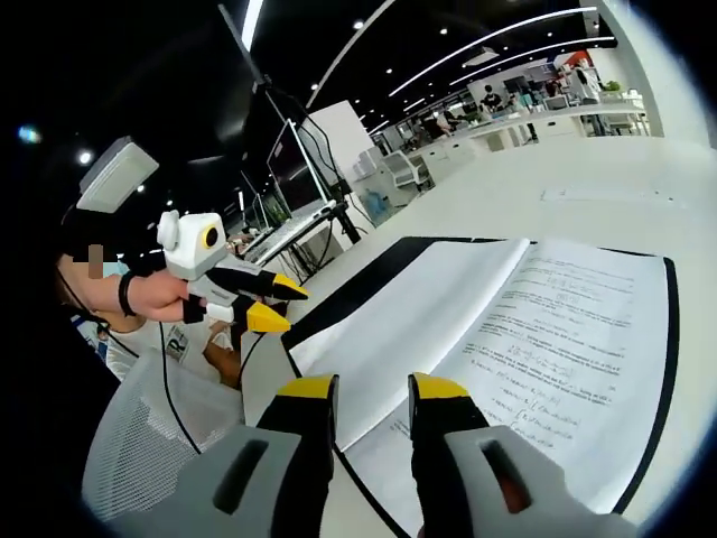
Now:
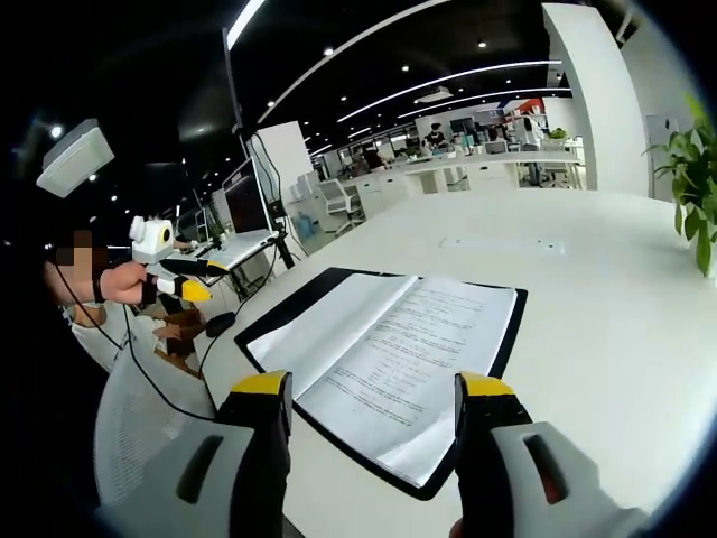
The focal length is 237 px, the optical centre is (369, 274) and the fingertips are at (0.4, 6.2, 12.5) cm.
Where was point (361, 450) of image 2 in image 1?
out of view
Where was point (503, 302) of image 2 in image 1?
[656, 277]
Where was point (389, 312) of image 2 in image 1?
[499, 298]
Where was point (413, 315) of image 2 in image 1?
[542, 305]
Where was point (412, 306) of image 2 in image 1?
[536, 289]
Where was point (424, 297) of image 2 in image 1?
[549, 273]
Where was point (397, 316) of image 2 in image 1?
[515, 307]
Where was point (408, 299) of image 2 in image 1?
[526, 277]
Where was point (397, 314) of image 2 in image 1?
[514, 303]
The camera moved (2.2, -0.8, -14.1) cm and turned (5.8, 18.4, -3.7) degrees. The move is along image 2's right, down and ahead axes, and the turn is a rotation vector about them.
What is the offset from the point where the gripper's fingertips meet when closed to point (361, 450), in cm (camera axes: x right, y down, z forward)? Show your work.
In image 1: out of view, so can't triangulate
Depth by eye ≈ 18.2 cm
Right of the camera ≈ -0.7 cm
Down from the camera ≈ 16.8 cm
Offset = (right, down, depth) - fingertips = (-0.7, 16.8, 18.2) - (0.4, 6.2, 12.5) = (-1.1, 10.6, 5.7) cm
Would the fingertips close on that exact spot? no
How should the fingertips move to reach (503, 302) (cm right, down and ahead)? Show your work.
In image 1: (656, 277)
Lens distortion: too large to triangulate
Depth by eye ≈ 30.6 cm
Right of the camera ≈ 19.7 cm
Down from the camera ≈ 4.0 cm
Offset = (right, down, depth) - fingertips = (19.7, 4.0, 30.6) - (0.4, 6.2, 12.5) = (19.3, -2.2, 18.1) cm
Would the fingertips close on that exact spot? no
